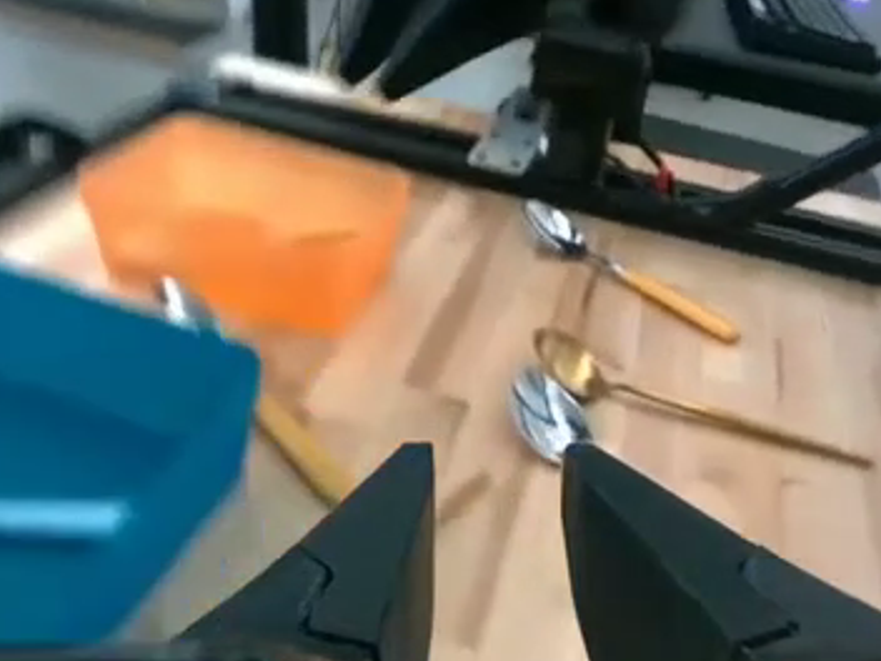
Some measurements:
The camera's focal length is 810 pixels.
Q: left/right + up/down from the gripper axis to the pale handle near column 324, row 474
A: Left by 6cm, then down by 15cm.
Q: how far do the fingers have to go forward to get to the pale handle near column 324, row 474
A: 26cm.
